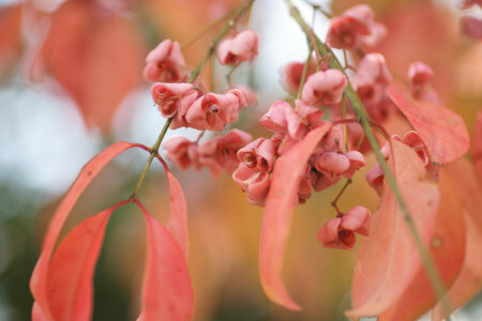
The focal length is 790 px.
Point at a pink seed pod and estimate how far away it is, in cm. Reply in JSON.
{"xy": [213, 111], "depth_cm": 18.0}
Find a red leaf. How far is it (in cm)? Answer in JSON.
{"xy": [283, 216], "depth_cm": 14.6}
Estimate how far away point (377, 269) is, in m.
0.15
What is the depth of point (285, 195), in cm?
14.7
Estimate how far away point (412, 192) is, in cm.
15.4
